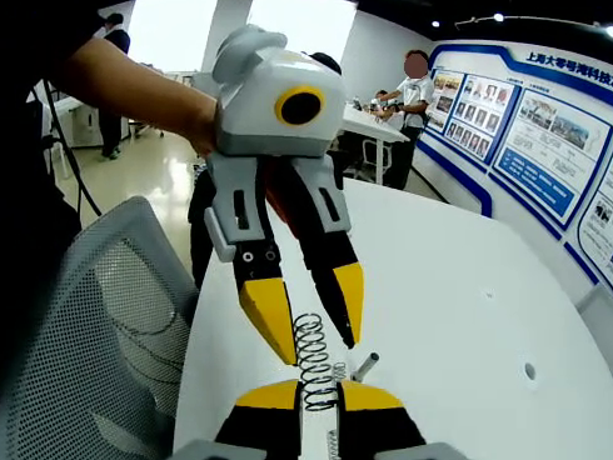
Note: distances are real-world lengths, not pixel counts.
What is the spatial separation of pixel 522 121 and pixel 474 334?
109.81 inches

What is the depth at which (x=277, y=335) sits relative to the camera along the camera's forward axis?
0.428 feet

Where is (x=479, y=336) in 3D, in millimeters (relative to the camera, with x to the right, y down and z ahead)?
(323, 192, 385)

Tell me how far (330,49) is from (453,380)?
15.617ft

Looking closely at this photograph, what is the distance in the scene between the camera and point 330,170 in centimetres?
18.3

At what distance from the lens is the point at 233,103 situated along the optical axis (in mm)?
128

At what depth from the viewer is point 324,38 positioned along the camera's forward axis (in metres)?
3.60

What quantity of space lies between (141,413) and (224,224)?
0.899 feet

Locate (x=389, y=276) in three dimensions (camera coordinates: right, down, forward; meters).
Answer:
(0.158, 0.087, 0.477)

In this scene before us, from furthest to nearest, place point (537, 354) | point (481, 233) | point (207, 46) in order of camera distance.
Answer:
point (207, 46) > point (481, 233) > point (537, 354)

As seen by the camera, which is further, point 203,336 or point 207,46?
point 207,46

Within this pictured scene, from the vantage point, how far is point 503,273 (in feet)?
1.99

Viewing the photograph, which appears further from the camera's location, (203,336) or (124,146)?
(124,146)

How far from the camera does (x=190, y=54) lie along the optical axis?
11.583ft

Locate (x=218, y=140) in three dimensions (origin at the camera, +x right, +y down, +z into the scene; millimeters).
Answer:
(-55, -56, 151)

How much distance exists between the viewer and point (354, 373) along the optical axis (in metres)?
0.30

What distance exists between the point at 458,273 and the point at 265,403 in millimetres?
598

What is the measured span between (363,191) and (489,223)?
1.997 ft

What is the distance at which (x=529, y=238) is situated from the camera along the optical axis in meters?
1.80

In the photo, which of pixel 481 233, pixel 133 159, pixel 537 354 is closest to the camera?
pixel 537 354

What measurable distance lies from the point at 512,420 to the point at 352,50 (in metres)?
4.88

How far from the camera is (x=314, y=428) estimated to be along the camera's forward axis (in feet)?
0.75

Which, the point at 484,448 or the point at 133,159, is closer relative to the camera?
the point at 484,448
